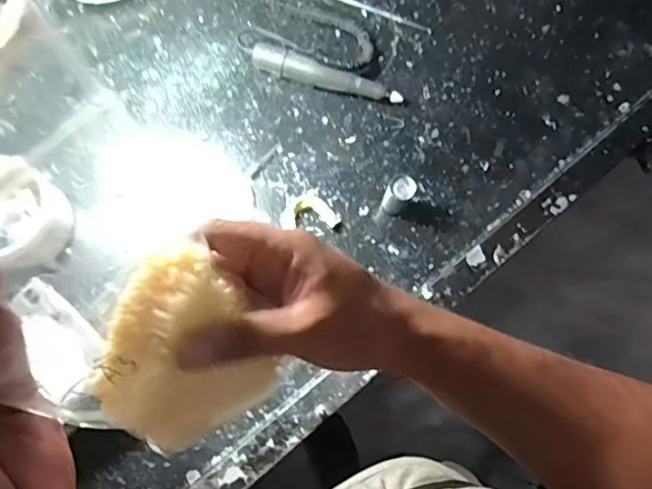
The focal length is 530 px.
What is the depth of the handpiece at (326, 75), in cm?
57.6
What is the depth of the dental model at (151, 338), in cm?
26.9
